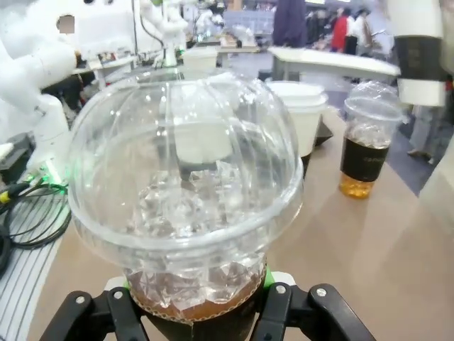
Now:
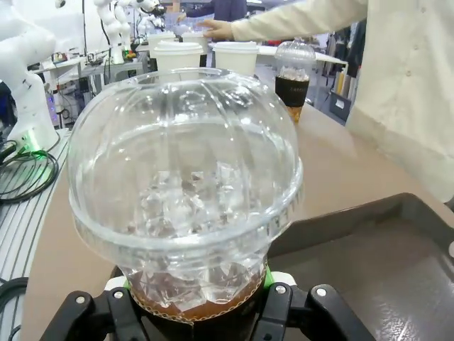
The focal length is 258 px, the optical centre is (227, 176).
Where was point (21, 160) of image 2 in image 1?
[40, 193]
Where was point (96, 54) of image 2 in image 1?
[148, 53]
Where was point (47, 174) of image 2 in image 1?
[63, 216]
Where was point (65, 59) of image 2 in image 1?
[114, 59]
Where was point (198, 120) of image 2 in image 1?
moved
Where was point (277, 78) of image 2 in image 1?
[348, 141]
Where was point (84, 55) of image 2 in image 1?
[134, 54]
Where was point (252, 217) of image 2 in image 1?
moved
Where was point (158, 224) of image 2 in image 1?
moved
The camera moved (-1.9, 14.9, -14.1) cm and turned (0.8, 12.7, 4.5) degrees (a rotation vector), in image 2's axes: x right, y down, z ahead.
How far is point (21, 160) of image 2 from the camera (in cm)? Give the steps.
Match in image 1: (40, 193)
Lens distortion: too large to triangulate
Estimated depth ≈ 63.3 cm
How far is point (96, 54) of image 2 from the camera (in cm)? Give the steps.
Match in image 1: (148, 53)
Lens distortion: too large to triangulate
Estimated depth ≈ 224.6 cm
